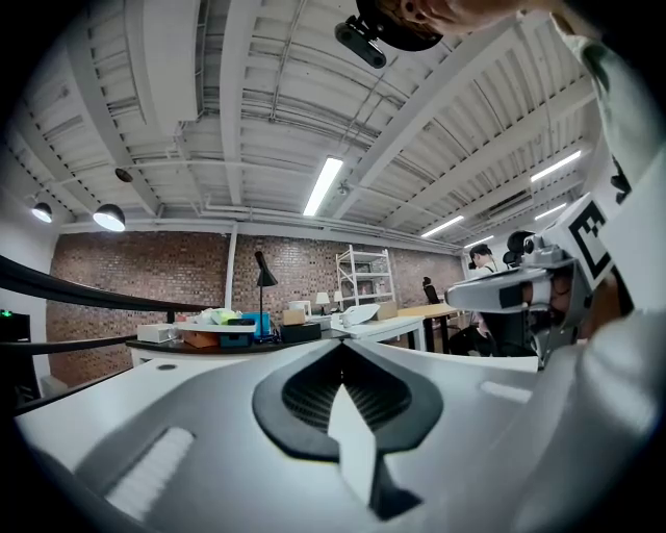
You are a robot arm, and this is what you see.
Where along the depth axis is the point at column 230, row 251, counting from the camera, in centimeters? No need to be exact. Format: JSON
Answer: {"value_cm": 256}
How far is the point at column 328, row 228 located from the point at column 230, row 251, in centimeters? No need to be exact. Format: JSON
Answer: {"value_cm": 209}
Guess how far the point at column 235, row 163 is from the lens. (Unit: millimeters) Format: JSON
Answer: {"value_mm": 1596}
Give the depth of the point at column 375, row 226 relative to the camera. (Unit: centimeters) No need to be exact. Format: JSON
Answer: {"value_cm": 374}
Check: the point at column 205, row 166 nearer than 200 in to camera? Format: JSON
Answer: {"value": true}
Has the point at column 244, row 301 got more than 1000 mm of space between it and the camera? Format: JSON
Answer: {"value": true}
